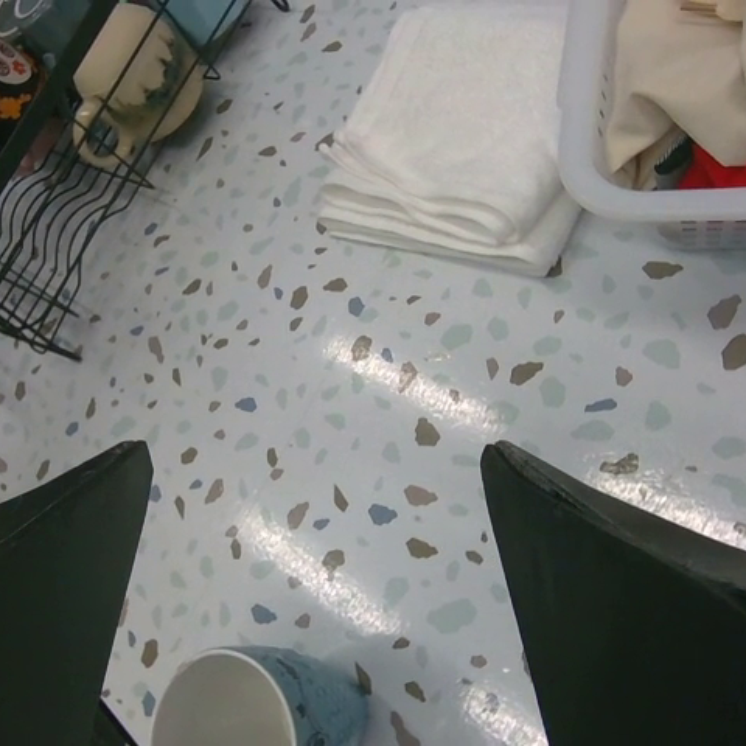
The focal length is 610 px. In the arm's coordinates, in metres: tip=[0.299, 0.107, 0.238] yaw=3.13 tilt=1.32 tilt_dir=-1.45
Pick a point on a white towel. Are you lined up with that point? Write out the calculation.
White towel: pixel (446, 148)
Spot straight below the gripper: (515, 559)
Offset right in the picture ≈ -0.002 m
Offset up in the picture ≈ 0.255 m
Picture right, in the arm's axes = (cos(yaw), sin(yaw)) = (cos(3.13), sin(3.13)) = (-1.000, 0.012)
Picture up, in the arm's axes = (-sin(yaw), cos(yaw)) = (-0.012, -1.000)
Move = offset right × picture right + offset up × picture up = -0.002 × (-1.000, 0.012) + 0.255 × (-0.012, -1.000) = (-0.001, -0.255) m
Target = tip + move = (0.299, 0.107) + (-0.001, -0.255) = (0.298, -0.148) m
Length of the move = √((-0.001)² + (-0.255)²) = 0.255 m
Lined up (within 0.02 m)? 0.255 ≥ 0.02, so no
